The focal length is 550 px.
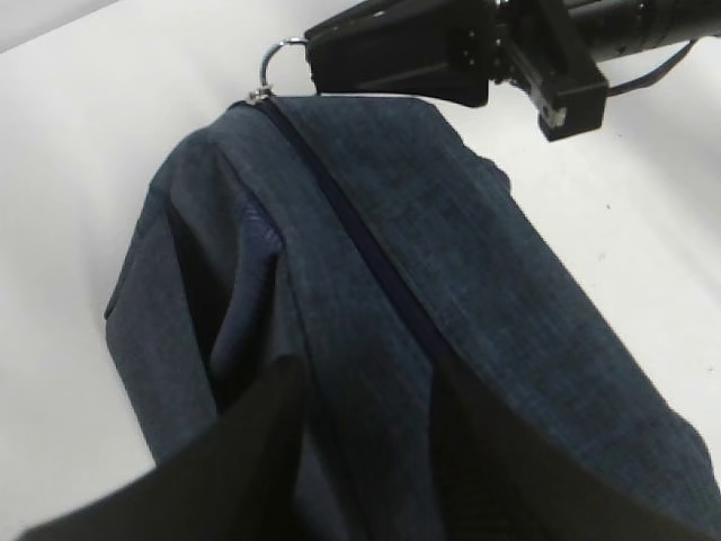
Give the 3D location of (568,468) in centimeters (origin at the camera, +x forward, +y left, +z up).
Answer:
(7.7, -2.9, -3.0)

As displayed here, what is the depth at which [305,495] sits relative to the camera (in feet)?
0.406

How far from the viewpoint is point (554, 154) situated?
344 mm

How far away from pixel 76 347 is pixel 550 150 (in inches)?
11.36

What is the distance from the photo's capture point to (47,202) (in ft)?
0.983

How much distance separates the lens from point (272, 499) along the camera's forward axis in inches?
3.30

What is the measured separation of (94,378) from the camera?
10.74 inches

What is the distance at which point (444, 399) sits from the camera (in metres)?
0.105

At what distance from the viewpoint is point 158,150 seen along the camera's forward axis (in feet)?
1.041

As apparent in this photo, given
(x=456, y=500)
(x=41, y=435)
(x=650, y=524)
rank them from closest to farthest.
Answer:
(x=650, y=524) → (x=456, y=500) → (x=41, y=435)

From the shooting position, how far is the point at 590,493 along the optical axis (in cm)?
7.0

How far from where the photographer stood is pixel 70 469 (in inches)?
10.11

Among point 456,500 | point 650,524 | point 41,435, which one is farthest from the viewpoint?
point 41,435

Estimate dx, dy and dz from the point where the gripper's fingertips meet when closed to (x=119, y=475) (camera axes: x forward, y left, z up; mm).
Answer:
(142, 115, -69)

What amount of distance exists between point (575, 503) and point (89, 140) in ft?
1.045

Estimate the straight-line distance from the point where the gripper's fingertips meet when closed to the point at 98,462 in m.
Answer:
0.198

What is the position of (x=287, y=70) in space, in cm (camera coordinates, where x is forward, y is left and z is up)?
(34.8, 4.5, 11.4)

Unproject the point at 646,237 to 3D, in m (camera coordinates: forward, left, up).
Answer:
(0.336, -0.172, 0.009)

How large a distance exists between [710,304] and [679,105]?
0.448 feet

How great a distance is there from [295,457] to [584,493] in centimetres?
5.5

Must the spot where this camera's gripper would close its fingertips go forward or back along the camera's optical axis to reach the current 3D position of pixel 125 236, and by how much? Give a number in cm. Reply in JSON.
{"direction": "forward", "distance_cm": 18.0}

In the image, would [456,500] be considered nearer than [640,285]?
Yes

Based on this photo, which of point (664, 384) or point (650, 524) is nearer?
point (650, 524)

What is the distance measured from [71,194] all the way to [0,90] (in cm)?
7.7

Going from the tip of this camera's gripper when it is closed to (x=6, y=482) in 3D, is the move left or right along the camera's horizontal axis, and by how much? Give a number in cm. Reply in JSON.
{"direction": "left", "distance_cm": 16.1}

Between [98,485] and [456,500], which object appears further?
[98,485]

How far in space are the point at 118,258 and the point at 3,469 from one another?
10.9 centimetres
